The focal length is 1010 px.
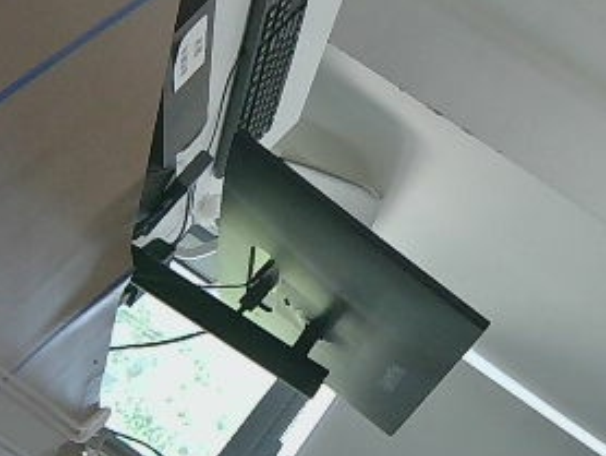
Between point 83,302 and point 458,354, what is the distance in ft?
1.256

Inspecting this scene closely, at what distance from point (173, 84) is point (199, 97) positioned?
0.300ft

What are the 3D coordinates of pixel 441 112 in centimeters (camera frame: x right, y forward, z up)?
(32.9, 238.7, 27.4)

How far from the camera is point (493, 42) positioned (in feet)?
8.305

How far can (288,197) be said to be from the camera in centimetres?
103.2

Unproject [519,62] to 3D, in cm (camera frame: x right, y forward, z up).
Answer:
(54.4, 251.5, 41.6)

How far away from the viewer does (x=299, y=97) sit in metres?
1.723

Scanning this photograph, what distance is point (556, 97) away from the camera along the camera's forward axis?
2477 millimetres

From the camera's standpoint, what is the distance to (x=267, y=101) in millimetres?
1491

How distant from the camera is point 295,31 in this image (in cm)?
142.4

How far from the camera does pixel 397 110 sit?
2444mm

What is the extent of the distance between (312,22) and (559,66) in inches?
46.45

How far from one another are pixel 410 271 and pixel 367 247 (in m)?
0.050

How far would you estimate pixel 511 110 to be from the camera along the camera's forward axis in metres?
2.433

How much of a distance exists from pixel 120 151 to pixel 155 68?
8.5 cm

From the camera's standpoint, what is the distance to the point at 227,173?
1.077 meters

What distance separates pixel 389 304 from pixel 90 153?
37.7cm

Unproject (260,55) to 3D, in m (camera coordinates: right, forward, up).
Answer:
(-0.055, 1.335, 0.226)
